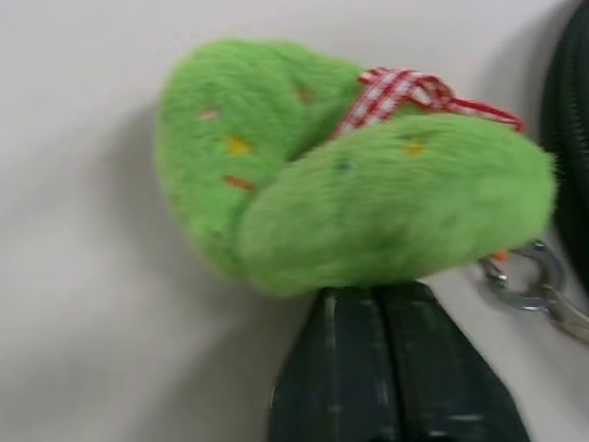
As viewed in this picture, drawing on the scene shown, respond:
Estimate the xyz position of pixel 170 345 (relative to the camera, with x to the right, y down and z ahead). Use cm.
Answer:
(-2.2, 2.2, 9.7)

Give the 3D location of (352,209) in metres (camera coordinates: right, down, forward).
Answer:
(0.008, -0.002, 0.079)

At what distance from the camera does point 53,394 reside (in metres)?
0.092

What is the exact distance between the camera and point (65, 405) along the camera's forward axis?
0.299ft

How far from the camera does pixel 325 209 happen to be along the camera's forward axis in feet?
0.264

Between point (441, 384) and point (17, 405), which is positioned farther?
point (17, 405)

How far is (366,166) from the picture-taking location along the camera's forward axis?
0.263 feet

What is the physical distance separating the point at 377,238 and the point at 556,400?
51 mm

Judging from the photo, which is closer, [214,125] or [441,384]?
[441,384]

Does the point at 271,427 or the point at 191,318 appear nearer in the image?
the point at 271,427

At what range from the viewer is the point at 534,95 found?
132mm

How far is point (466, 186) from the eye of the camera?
0.242ft

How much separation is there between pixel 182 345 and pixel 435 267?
0.047 metres

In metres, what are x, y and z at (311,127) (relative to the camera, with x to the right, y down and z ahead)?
(0.003, -0.017, 0.102)

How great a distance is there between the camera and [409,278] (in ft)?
0.263

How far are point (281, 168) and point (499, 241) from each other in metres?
0.037

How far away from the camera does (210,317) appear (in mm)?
101

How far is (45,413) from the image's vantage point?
9.0 cm

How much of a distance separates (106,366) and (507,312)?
0.075 meters
